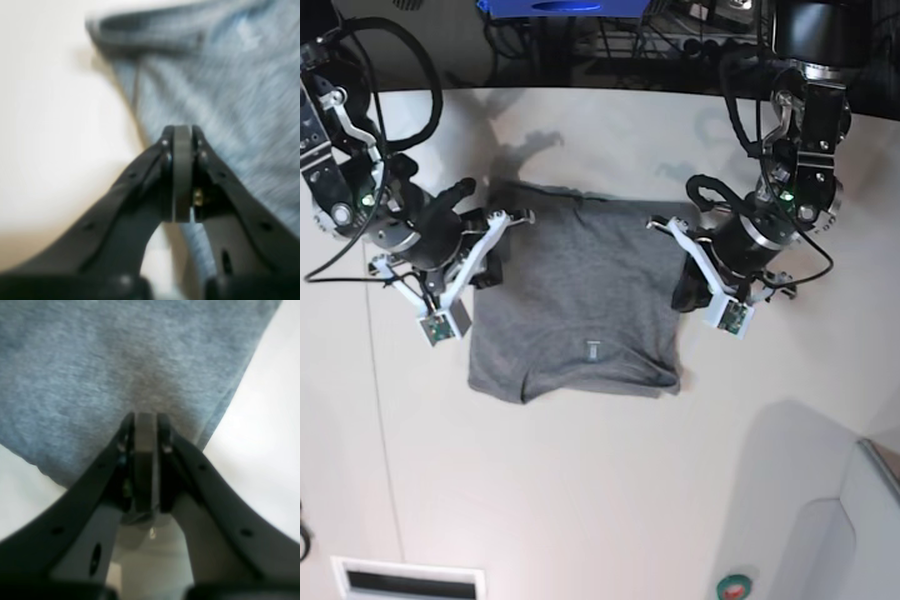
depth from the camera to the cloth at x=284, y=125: 170 mm.
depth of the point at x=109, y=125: 186 mm.
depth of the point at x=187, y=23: 186 mm.
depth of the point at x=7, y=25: 217 mm.
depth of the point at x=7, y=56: 209 mm.
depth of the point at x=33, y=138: 189 mm.
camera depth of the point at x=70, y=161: 181 mm.
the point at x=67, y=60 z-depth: 203 mm.
